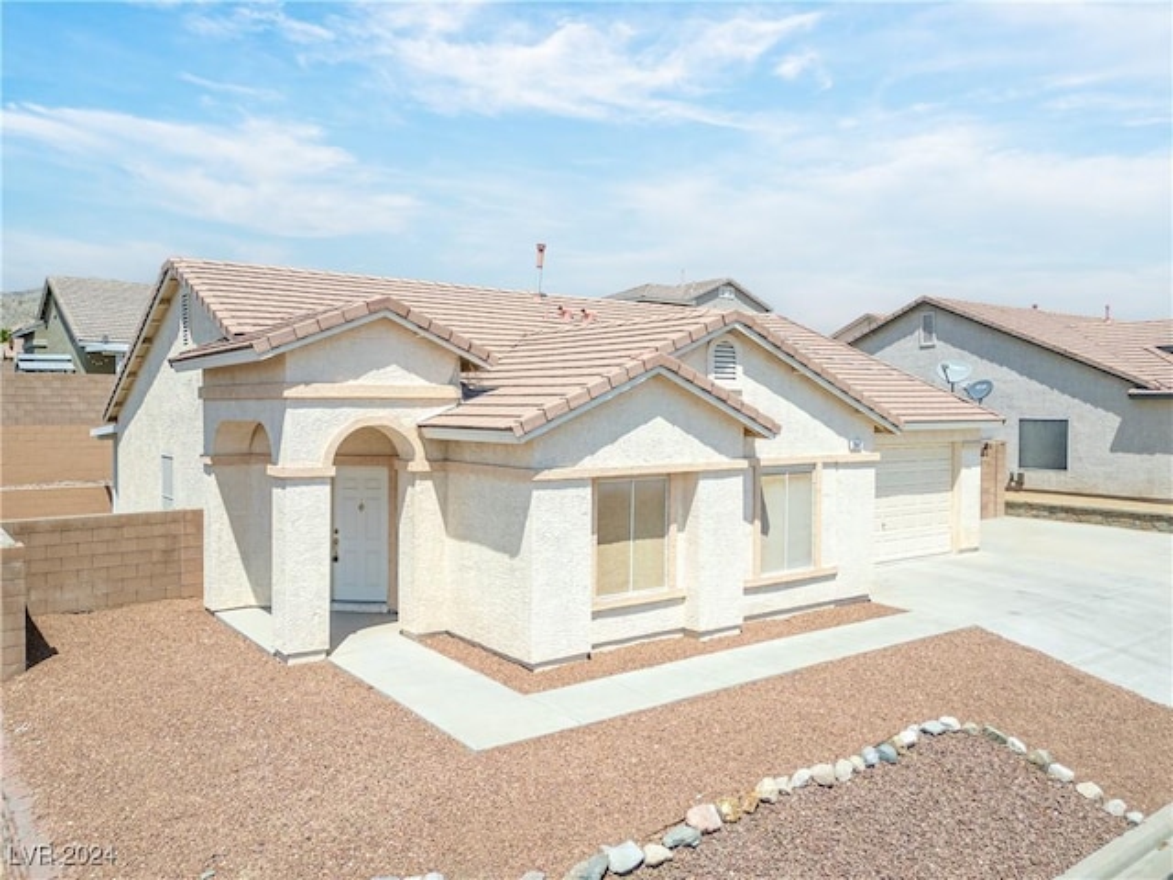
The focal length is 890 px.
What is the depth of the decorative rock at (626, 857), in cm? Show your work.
Edge pixels: (607, 864), (644, 854)
Actual size ≈ 27.3 cm
Size in pixels = √((644 − 607)² + (864 − 854)²) = 38 px
Distance from the camera = focal length × actual size ÷ size in pixels = 890 × 27.3 ÷ 38 = 639.4 cm
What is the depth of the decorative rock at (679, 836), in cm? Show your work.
Edge pixels: (661, 840), (701, 836)
Actual size ≈ 30.4 cm
Size in pixels = √((701 − 661)² + (840 − 836)²) = 40 px
Distance from the camera = focal length × actual size ÷ size in pixels = 890 × 30.4 ÷ 40 = 676.4 cm
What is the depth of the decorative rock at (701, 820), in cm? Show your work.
Edge pixels: (684, 818), (722, 818)
Actual size ≈ 29.6 cm
Size in pixels = 722 − 684 = 38 px
Distance from the camera = focal length × actual size ÷ size in pixels = 890 × 29.6 ÷ 38 = 693.3 cm
